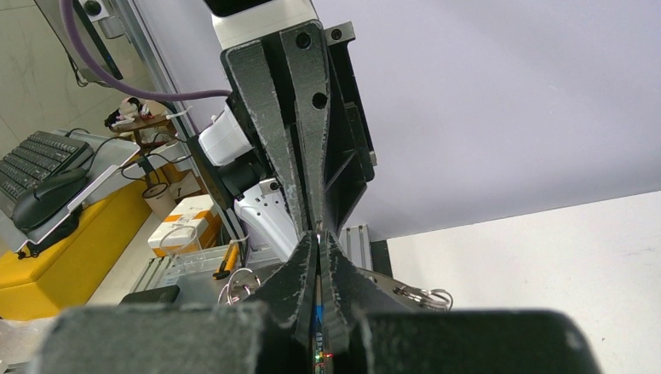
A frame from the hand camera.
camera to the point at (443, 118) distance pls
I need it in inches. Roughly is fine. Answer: roughly 28 in
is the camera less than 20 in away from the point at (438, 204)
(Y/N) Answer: N
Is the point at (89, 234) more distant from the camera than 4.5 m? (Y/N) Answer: N
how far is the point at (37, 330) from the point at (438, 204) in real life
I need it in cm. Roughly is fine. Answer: roughly 237 cm
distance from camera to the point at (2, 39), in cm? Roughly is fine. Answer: roughly 243 cm
